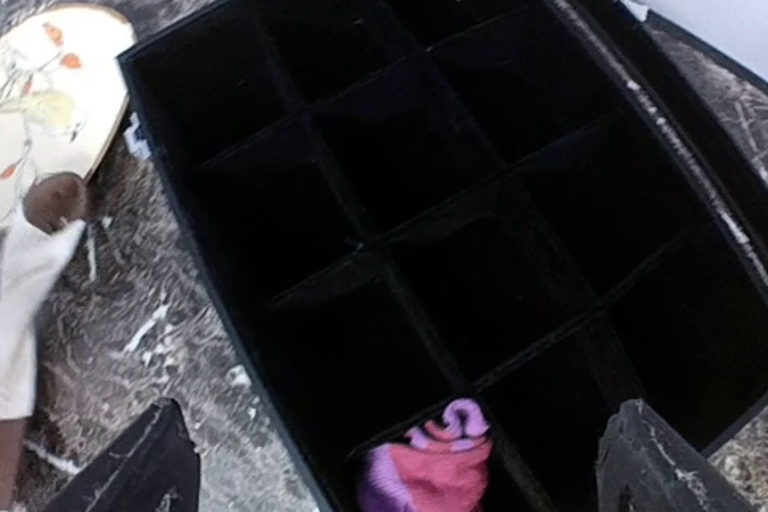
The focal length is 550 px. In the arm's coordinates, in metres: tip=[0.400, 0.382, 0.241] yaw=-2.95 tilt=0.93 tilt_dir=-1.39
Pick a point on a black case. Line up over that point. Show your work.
Black case: at (407, 291)
Going straight down, the gripper lands at: (399, 428)
Offset right in the image ≈ 0.004 m
Offset up in the image ≈ 0.064 m
Image right, in the arm's axes = (cos(yaw), sin(yaw)) = (cos(-2.95), sin(-2.95)) = (-0.982, -0.190)
Image up, in the arm's axes = (-sin(yaw), cos(yaw)) = (0.190, -0.982)
Move = offset right × image right + offset up × image up = 0.004 × (-0.982, -0.190) + 0.064 × (0.190, -0.982) = (0.008, -0.064) m
New position = tip + move = (0.400, 0.382) + (0.008, -0.064) = (0.408, 0.318) m
Length of the move = √(0.008² + (-0.064)²) = 0.064 m
Already lined up (within 0.02 m)? 0.064 ≥ 0.02, so no
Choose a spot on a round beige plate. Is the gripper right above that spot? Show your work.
Round beige plate: at (37, 105)
Going straight down, the gripper lands at: (399, 428)
Offset right in the image ≈ -0.281 m
Offset up in the image ≈ 0.218 m
Image right, in the arm's axes = (cos(yaw), sin(yaw)) = (cos(-2.95), sin(-2.95)) = (-0.982, -0.190)
Image up, in the arm's axes = (-sin(yaw), cos(yaw)) = (0.190, -0.982)
Move = offset right × image right + offset up × image up = -0.281 × (-0.982, -0.190) + 0.218 × (0.190, -0.982) = (0.317, -0.161) m
New position = tip + move = (0.400, 0.382) + (0.317, -0.161) = (0.717, 0.221) m
Length of the move = √(0.317² + (-0.161)²) = 0.356 m
Lined up (within 0.02 m)? 0.356 ≥ 0.02, so no
